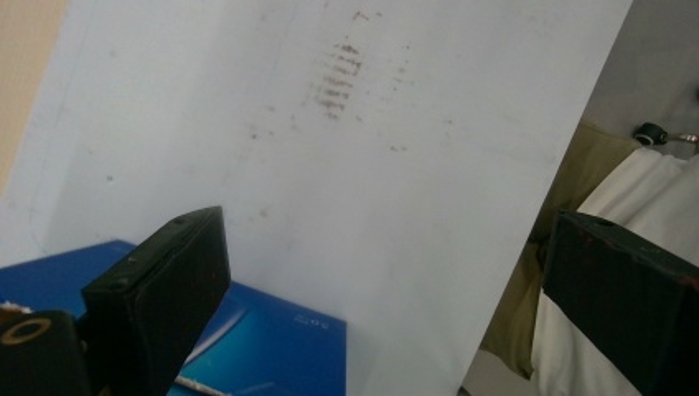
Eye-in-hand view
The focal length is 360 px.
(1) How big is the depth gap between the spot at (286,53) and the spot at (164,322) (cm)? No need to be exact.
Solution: Approximately 28 cm
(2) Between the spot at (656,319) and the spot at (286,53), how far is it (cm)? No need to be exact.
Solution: Approximately 35 cm
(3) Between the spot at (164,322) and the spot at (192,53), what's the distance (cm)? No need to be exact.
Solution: Approximately 34 cm
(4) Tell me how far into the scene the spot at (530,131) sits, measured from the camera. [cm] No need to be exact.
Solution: Approximately 36 cm
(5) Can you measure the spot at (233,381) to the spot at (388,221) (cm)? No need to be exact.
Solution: Approximately 20 cm
